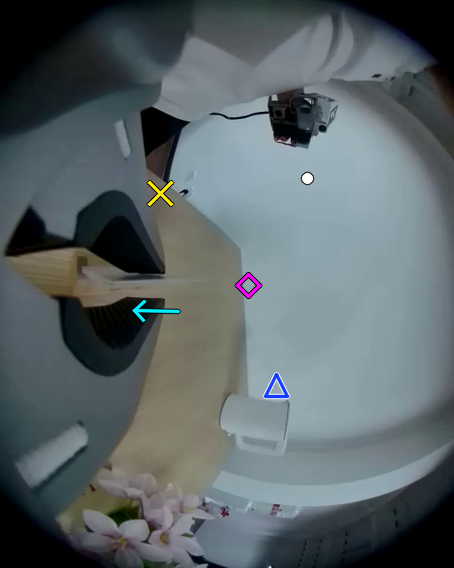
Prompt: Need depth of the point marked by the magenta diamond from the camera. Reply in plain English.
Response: The point marked by the magenta diamond sits 64.7 centimeters from the camera.

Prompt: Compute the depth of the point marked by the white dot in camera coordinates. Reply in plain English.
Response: In this image, the depth of the point marked by the white dot is roughly 56.0 centimeters.

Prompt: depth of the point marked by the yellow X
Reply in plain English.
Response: Along the camera's viewing axis, the point marked by the yellow X is 23.7 centimeters out.

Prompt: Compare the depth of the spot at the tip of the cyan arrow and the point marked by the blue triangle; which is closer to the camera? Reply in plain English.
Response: Of the spot at the tip of the cyan arrow and the point marked by the blue triangle, the lower depth value goes to the spot at the tip of the cyan arrow.

